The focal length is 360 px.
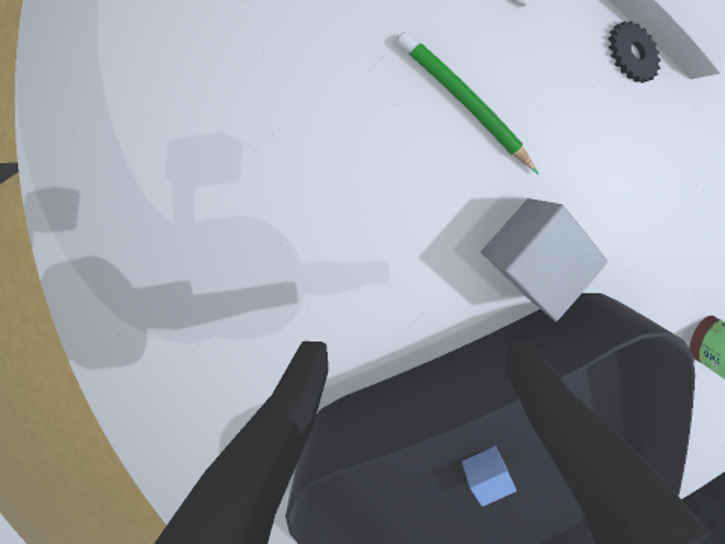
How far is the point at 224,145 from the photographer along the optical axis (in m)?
0.208

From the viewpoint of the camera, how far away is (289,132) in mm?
205

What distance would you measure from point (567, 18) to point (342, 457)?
31.8 cm

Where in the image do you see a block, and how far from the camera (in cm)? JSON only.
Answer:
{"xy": [488, 476], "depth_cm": 23.4}

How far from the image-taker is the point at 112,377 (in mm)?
255

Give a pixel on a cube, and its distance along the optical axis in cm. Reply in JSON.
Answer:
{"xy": [546, 256], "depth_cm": 17.3}

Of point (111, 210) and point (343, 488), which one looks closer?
point (111, 210)

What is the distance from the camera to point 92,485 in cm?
141.1

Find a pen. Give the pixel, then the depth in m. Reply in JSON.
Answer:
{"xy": [464, 97], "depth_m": 0.188}

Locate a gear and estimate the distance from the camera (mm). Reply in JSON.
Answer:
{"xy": [626, 56], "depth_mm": 174}

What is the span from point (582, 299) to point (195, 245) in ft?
0.870

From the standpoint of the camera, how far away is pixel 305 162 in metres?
0.210

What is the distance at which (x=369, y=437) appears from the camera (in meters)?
0.194

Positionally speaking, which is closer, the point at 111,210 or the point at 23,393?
the point at 111,210

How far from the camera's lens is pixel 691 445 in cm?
27.6

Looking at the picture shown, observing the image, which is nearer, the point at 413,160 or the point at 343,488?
the point at 413,160

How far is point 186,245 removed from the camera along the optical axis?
0.224 m

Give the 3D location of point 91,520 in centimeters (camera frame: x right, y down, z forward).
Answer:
(-186.1, 163.1, 153.3)

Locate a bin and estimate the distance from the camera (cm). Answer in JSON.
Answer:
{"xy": [475, 392], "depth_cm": 18.8}

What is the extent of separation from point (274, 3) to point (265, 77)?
53 mm

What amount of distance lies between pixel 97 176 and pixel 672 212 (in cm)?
44.2

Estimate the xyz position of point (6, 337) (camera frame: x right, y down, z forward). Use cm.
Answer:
(-181.4, 32.4, 118.3)
